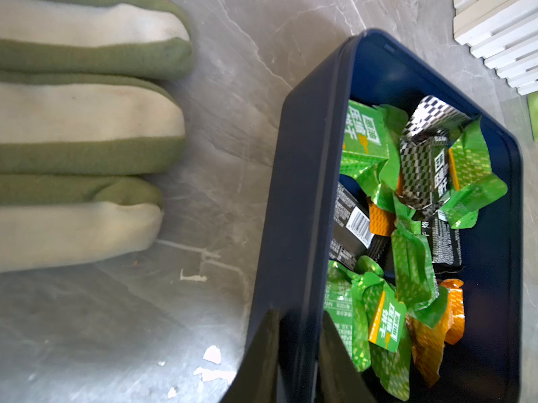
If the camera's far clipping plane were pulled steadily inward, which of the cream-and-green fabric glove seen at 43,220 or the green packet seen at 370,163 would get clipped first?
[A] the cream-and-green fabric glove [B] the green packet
B
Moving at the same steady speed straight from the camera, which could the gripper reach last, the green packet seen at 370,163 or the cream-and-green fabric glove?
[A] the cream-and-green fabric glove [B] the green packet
B
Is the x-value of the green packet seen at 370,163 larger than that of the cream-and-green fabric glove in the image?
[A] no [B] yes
B
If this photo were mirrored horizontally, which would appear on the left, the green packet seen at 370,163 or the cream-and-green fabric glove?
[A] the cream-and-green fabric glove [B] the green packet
B
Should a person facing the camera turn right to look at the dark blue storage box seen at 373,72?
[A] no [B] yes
A
